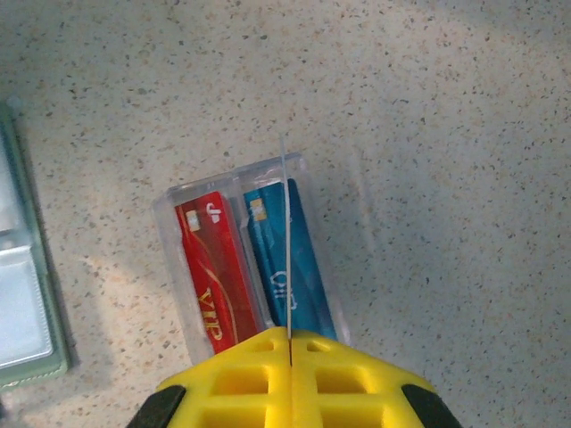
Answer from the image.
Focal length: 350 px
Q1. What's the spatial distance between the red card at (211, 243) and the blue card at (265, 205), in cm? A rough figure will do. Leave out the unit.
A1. 3

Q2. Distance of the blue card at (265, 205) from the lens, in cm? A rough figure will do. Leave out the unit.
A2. 18

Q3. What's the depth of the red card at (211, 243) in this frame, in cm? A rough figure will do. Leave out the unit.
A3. 18

